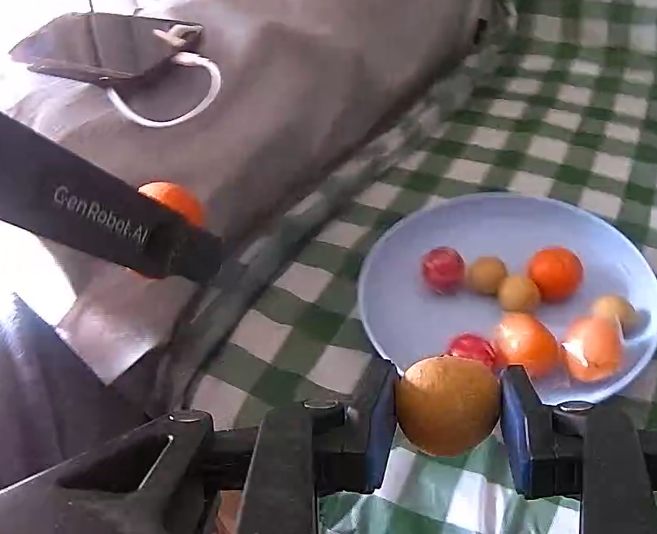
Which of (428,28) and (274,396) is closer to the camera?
(274,396)

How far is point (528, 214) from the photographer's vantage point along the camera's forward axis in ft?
1.398

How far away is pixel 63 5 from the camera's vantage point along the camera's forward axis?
102.3 centimetres

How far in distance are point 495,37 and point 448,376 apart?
1.945ft

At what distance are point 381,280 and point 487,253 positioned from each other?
0.081 metres

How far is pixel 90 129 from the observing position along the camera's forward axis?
34.8 cm

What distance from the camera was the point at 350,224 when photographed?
0.469m

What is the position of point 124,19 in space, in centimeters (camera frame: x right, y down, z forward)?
(-15.9, -17.8, 40.9)

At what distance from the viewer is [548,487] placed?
0.291 ft

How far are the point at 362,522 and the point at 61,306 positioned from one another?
0.207 metres

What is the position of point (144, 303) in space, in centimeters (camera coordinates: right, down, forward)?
(-10.9, 2.2, 34.8)

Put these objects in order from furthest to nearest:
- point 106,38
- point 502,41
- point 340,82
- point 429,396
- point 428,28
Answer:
point 502,41
point 428,28
point 340,82
point 106,38
point 429,396

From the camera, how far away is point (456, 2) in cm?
55.9

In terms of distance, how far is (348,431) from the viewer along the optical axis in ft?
0.330

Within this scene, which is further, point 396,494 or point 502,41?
point 502,41

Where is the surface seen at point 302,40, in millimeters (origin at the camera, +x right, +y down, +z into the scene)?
(-25, -172, 444)

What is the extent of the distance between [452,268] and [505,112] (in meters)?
0.251

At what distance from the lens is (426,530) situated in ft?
0.948

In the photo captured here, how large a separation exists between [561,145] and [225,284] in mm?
323

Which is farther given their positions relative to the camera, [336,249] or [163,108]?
[336,249]

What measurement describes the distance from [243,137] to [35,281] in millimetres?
164

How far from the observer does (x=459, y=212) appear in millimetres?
433

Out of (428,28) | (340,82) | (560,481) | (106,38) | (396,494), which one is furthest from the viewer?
(428,28)
